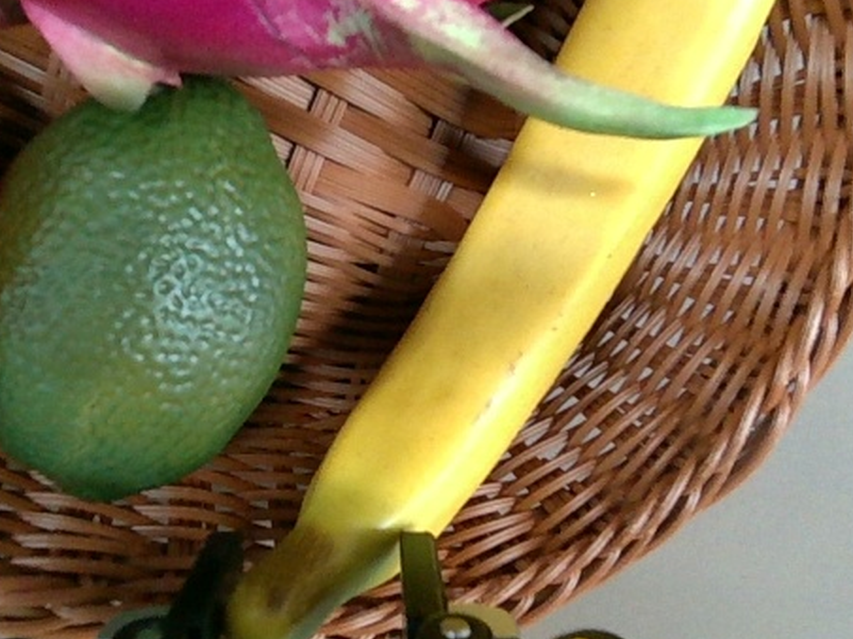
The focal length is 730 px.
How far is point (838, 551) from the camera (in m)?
0.31
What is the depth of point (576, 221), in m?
0.16
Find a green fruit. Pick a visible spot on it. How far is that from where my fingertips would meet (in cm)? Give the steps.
Where the fingertips would meet: pixel (320, 570), depth ≈ 16.4 cm
Green fruit: pixel (131, 281), depth ≈ 12.7 cm
Ahead = object depth − fingertip depth = 12.7 − 16.4 = -3.7 cm
Right of the fingertips ≈ -3.0 cm
Down from the fingertips ≈ -6.4 cm
Straight-line distance = √(ahead² + right² + down²) = √((-3.7)² + (-3.0)² + (-6.4)²) = 8.0 cm
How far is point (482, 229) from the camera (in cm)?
16.5
